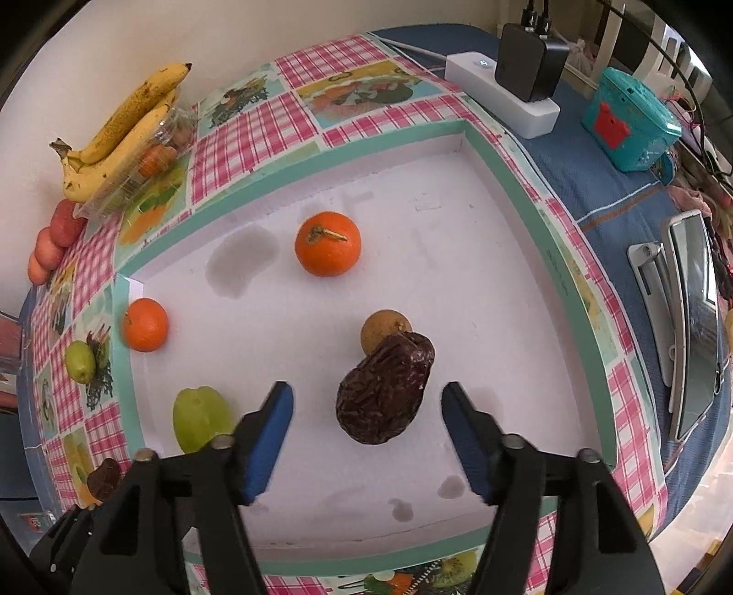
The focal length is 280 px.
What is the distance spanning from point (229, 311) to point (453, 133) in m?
0.191

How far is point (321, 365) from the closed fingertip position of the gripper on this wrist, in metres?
0.035

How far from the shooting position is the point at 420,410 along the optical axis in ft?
0.457

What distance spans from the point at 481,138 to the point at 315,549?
0.910 ft

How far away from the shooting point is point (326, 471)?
5.46 inches

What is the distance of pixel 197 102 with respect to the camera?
0.874ft

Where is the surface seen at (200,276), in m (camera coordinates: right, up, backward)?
(-0.120, 0.028, -0.179)

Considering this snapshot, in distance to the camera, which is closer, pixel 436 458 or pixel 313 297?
pixel 436 458

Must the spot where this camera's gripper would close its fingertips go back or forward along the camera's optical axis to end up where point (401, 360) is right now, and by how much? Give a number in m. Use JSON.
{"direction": "back", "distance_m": 0.022}

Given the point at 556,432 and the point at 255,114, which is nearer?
the point at 556,432

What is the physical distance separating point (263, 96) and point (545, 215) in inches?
12.25

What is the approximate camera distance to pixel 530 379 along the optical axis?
0.133 metres

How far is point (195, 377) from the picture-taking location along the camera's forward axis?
0.534 feet

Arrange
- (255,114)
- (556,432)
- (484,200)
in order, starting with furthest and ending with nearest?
(255,114) > (484,200) > (556,432)

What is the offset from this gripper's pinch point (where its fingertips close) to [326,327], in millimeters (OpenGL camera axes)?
(-23, 30, -27)

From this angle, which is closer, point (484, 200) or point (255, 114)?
point (484, 200)

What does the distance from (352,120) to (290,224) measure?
0.105 metres

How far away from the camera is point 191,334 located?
170 millimetres

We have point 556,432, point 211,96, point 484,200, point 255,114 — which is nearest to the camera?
point 556,432

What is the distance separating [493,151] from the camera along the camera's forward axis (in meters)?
0.137

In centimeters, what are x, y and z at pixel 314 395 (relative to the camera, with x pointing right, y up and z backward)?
(-2.8, -4.5, -14.9)

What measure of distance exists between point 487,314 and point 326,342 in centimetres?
9.1

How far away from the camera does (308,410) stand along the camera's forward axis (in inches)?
5.82

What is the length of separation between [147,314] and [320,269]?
0.421 feet

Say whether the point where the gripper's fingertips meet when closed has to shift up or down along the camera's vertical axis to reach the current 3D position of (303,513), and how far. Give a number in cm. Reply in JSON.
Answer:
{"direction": "down", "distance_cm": 8.3}

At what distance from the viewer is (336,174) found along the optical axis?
0.168m

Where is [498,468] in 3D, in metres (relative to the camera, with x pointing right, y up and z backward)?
(0.038, -0.044, -0.065)
